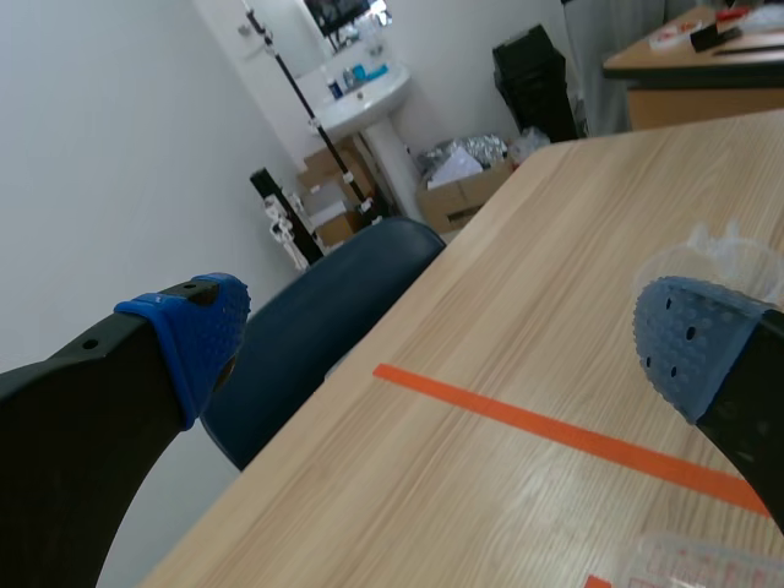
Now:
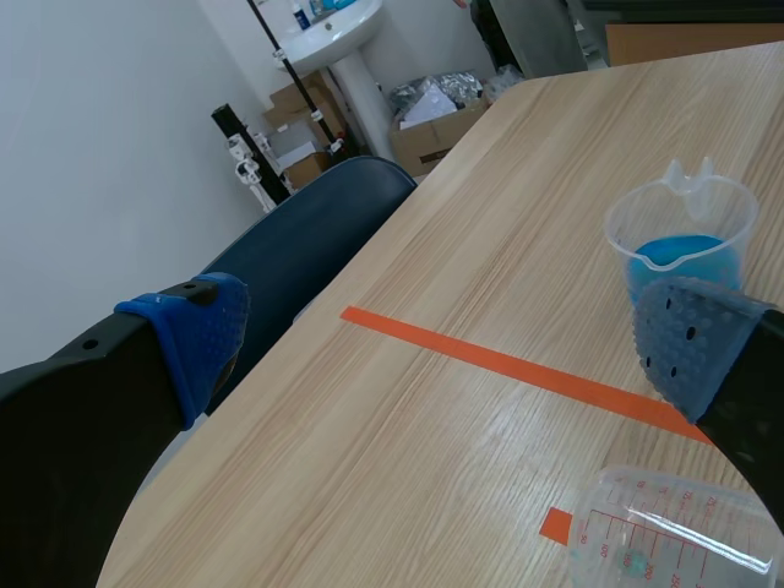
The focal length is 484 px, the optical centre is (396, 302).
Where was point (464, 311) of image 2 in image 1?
[495, 370]
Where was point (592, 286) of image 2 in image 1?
[623, 345]
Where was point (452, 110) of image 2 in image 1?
[478, 171]
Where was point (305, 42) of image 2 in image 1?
[338, 110]
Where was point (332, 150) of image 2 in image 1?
[362, 209]
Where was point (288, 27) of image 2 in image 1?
[322, 97]
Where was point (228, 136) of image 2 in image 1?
[264, 197]
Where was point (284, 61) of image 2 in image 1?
[319, 129]
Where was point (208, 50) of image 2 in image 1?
[249, 119]
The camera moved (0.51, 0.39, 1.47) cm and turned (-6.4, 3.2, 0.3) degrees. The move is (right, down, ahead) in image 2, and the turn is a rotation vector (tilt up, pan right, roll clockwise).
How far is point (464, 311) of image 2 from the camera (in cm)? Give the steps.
Same point in image 1: (495, 370)
Lens distortion: small
Corrected for the turn = (495, 370) rotated by (6.4, -3.2, -0.3) degrees = (467, 315)
Shift in y = 315 − 311 = 4 px, too small to triangulate
Depth ≈ 48.7 cm
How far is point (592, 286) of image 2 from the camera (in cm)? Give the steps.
Same point in image 1: (623, 345)
Lens distortion: small
Corrected for the turn = (623, 345) rotated by (6.4, -3.2, -0.3) degrees = (590, 289)
Shift in y = 289 − 286 = 3 px, too small to triangulate
Depth ≈ 43.8 cm
